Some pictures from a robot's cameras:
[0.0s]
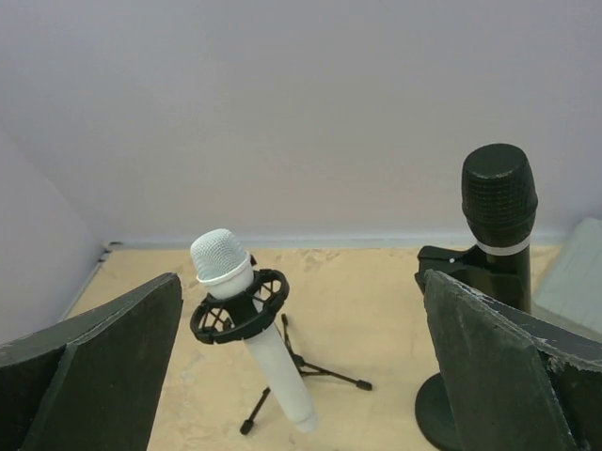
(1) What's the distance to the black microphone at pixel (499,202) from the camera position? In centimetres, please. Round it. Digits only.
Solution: 25
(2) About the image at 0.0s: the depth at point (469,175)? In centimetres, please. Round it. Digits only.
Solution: 25
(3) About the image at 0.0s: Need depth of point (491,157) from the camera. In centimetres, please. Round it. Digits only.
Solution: 25
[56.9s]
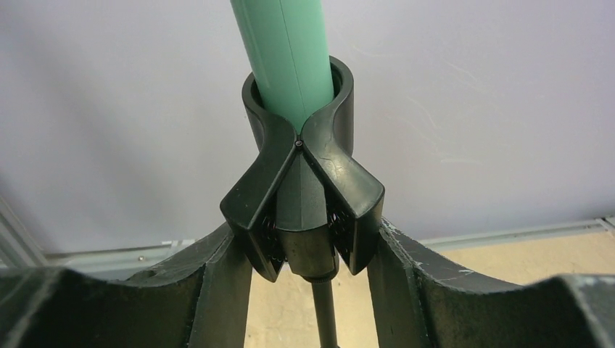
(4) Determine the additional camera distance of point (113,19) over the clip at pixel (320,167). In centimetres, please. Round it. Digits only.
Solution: 25
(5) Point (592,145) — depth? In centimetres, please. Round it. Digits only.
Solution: 50
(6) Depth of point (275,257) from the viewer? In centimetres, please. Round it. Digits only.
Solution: 11
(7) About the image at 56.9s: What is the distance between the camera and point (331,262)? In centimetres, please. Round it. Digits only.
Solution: 11
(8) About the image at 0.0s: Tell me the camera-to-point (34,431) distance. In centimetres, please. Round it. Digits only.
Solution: 7
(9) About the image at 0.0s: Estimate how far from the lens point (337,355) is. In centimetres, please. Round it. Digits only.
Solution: 64
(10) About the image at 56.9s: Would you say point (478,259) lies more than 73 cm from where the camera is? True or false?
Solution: False
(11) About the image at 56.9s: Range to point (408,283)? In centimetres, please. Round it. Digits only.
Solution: 7
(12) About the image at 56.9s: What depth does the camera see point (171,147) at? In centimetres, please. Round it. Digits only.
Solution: 44
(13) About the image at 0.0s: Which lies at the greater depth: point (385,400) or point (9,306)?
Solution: point (9,306)
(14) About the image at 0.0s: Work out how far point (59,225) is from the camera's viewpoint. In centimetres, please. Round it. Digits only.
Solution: 93
